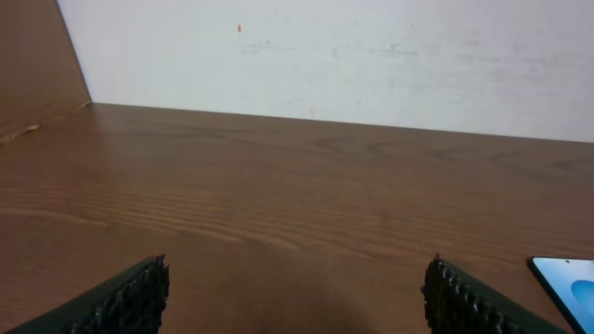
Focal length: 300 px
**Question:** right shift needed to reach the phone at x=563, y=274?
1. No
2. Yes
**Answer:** 2

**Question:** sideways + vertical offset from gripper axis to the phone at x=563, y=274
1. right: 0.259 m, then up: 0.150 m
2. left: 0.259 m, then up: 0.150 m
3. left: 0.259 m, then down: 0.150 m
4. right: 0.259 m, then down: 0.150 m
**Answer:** 4

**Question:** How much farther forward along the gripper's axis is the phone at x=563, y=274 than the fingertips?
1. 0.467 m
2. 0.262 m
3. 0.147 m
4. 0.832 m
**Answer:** 3

